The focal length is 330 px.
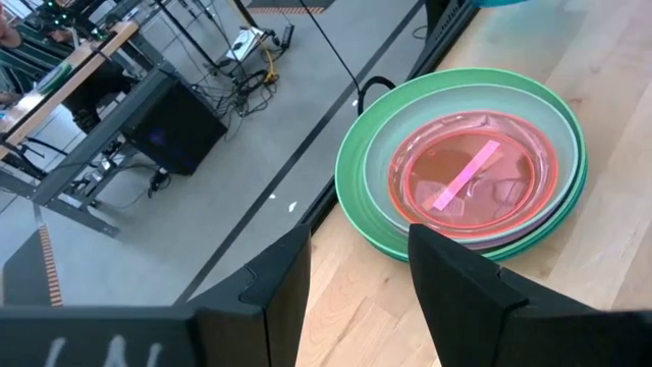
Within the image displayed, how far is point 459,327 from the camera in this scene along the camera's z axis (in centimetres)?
7.4

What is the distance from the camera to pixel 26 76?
7.097 ft

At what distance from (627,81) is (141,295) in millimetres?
2200

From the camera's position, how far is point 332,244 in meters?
0.425

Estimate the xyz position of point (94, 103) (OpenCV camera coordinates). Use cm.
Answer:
(-165.5, -58.7, 230.8)

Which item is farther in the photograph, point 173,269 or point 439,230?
point 173,269

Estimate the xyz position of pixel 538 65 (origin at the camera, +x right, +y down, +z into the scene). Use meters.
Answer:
(0.279, -0.161, 0.435)

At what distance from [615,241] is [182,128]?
2.373 metres

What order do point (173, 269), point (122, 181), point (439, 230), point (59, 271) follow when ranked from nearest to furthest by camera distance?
point (439, 230), point (173, 269), point (59, 271), point (122, 181)

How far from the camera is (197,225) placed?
78.84 inches

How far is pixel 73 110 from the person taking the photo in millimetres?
2234

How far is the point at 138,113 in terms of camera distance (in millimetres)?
2120

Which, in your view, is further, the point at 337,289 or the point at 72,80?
the point at 72,80

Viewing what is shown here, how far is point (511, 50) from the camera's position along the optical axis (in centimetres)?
46.8

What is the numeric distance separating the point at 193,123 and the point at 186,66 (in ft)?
3.124

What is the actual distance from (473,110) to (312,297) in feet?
0.924

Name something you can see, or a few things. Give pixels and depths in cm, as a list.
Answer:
- hot pink plate (476,175): 33.0 cm

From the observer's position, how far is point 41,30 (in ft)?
7.010
